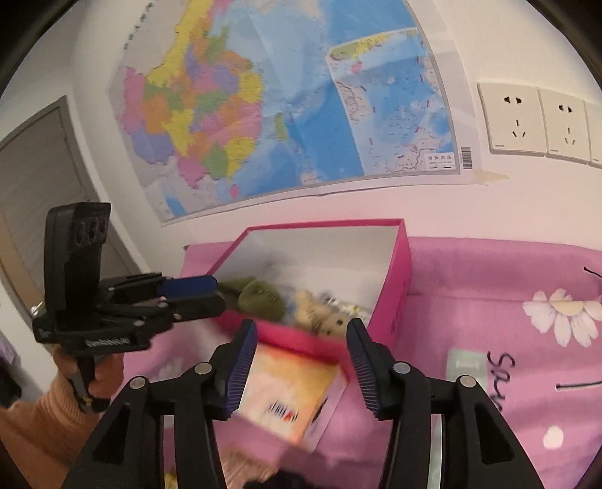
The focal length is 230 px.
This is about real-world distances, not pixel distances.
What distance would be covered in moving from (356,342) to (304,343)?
0.397ft

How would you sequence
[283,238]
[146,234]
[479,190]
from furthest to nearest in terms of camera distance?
[146,234], [283,238], [479,190]

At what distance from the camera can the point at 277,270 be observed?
455 millimetres

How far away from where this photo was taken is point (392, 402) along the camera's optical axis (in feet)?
0.20

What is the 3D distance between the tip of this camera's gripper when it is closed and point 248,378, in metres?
0.13

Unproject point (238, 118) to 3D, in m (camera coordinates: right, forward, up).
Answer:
(-0.110, 0.326, 0.250)

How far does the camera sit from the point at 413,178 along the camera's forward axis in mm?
265

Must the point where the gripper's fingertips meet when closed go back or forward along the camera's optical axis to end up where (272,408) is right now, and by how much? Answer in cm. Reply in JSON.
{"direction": "forward", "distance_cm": 5.3}

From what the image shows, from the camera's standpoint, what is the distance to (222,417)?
61mm

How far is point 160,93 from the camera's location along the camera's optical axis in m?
0.35

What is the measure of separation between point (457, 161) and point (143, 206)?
1009mm

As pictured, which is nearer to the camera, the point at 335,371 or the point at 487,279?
the point at 335,371

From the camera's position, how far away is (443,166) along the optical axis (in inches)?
9.12

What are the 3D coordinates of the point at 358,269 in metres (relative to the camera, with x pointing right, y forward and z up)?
(0.088, 0.362, -0.007)

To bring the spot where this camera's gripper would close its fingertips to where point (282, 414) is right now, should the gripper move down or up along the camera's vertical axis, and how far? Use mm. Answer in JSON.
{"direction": "down", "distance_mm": 97}

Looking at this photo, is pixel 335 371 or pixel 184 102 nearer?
pixel 335 371

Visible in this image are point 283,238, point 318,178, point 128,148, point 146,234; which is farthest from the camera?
point 146,234

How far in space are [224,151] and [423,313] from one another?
1.419 ft

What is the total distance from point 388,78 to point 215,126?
0.32 m

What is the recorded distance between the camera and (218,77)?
0.28m

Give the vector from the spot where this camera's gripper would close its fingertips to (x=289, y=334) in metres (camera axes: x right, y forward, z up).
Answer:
(-0.014, 0.082, -0.030)

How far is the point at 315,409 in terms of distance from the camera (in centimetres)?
17.6

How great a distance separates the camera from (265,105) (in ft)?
0.95

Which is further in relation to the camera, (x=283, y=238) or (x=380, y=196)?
(x=283, y=238)

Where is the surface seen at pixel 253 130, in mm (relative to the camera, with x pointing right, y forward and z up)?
(-82, 332, 222)

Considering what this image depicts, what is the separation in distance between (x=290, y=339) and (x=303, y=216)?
0.813ft

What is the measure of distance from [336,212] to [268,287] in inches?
6.53
